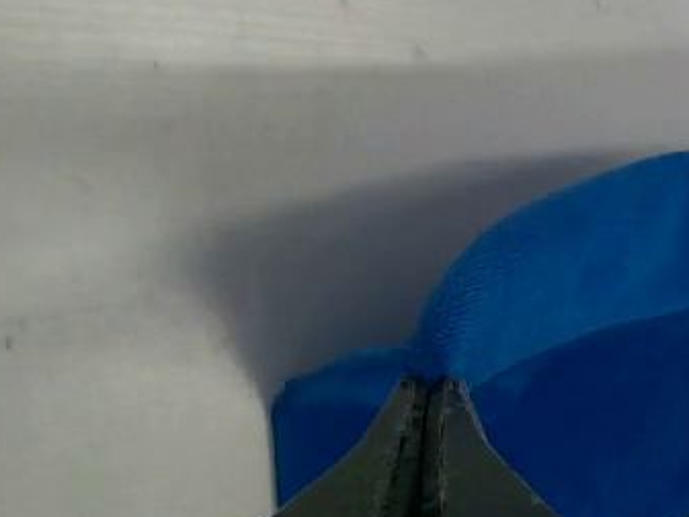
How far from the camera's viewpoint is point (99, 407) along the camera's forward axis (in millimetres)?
258

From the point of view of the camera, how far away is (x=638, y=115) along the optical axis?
330mm

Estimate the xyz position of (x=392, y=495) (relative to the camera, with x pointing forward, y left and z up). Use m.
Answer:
(0.091, -0.006, -0.027)

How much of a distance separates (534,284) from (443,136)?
117mm

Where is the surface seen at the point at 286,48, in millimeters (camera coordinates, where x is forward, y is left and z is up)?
(261, 18, 67)

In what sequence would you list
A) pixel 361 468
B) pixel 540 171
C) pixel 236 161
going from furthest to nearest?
1. pixel 540 171
2. pixel 236 161
3. pixel 361 468

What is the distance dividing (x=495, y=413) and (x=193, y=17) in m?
0.175

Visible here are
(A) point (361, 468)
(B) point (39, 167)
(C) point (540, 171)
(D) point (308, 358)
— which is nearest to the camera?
(A) point (361, 468)

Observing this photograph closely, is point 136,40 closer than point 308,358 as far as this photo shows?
Yes

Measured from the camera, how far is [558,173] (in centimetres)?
31.6

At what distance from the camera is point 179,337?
26.4 cm

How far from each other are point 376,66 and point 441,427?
18.4cm

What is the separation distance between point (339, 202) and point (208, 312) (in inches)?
2.23

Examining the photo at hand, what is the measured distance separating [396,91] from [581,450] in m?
0.172

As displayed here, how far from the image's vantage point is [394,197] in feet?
0.942

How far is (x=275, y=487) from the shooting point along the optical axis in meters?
0.289

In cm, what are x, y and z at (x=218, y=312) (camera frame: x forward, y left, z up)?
(26.8, 4.0, -1.8)

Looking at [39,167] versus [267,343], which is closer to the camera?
[39,167]

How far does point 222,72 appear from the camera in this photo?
254 mm

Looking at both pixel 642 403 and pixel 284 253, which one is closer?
pixel 284 253

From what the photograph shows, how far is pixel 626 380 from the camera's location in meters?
0.325

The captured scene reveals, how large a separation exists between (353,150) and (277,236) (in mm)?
39

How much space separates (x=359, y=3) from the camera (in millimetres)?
268
